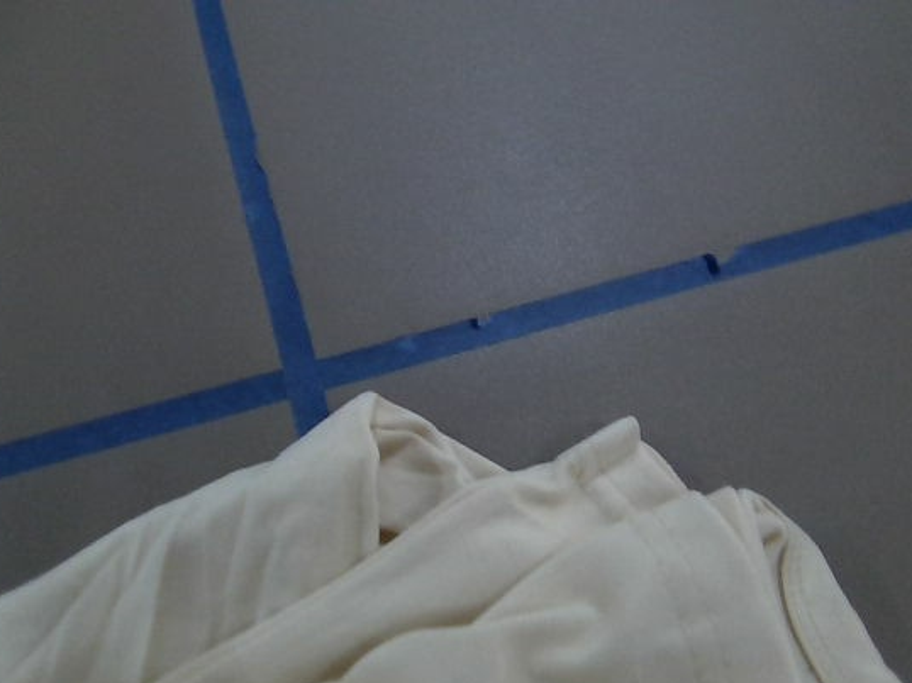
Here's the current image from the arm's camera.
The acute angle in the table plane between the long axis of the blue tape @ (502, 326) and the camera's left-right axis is 17°.
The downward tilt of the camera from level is 61°.
